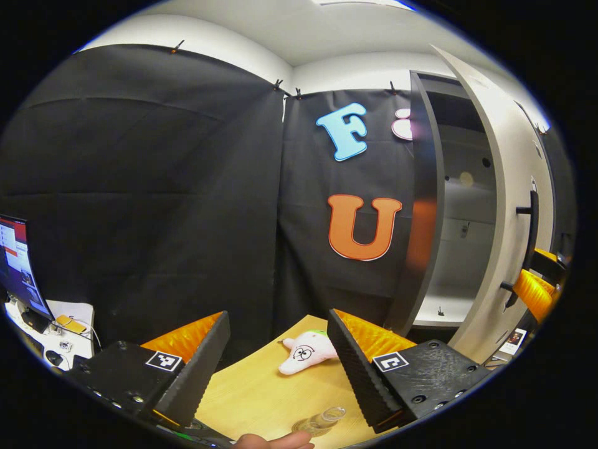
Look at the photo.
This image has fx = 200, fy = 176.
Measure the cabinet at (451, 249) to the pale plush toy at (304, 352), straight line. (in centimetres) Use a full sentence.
Between the cabinet at (451, 249) and the pale plush toy at (304, 352), the distance is 54.1 centimetres.
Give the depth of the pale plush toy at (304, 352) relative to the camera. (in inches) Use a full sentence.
The pale plush toy at (304, 352) is at a depth of 18.0 inches.
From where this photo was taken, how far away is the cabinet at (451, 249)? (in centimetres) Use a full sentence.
The estimated depth of the cabinet at (451, 249) from the camera is 45.2 centimetres.
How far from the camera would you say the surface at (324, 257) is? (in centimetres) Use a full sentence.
Seen from the camera, the surface at (324, 257) lies at a depth of 82.3 centimetres.
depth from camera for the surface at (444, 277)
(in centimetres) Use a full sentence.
The z-distance from the camera to the surface at (444, 277) is 45.9 centimetres.
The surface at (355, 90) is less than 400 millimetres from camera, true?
No
